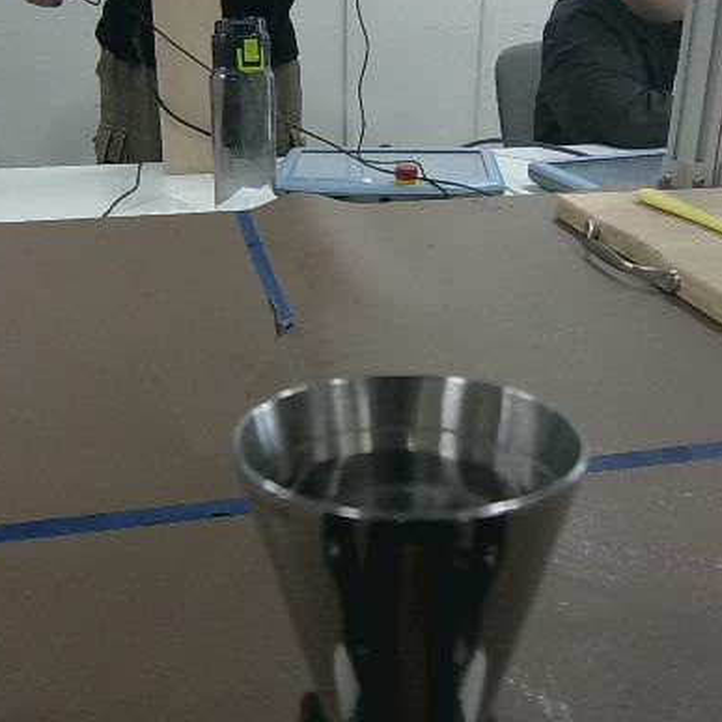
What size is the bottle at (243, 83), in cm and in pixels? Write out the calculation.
True size: about 17.3 cm
Edges: (243, 17), (243, 185)
Size in the image = 185 - 17 = 168 px
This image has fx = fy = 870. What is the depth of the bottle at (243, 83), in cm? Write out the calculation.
Distance from the camera = focal length * true size / size in the image = 870 * 17.3 / 168 = 89.6 cm
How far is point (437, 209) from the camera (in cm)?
69.3
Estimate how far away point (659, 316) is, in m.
0.48
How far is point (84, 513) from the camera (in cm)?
30.9
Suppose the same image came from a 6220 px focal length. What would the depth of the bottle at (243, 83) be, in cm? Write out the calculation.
Distance from the camera = focal length * true size / size in the image = 6220 * 17.3 / 168 = 640.5 cm
